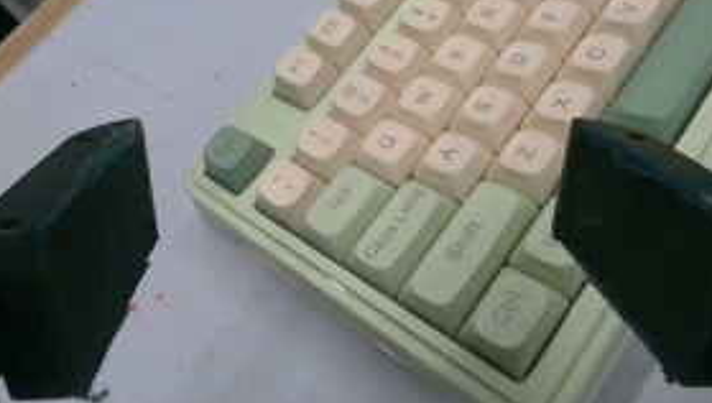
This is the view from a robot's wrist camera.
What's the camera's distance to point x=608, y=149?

Depth: 0.090 m.

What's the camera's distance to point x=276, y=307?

Depth: 0.189 m.

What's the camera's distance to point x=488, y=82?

Depth: 0.171 m.

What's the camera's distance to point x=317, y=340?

Depth: 0.178 m.

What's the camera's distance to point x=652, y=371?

Depth: 0.143 m.

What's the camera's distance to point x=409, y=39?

Depth: 0.187 m.

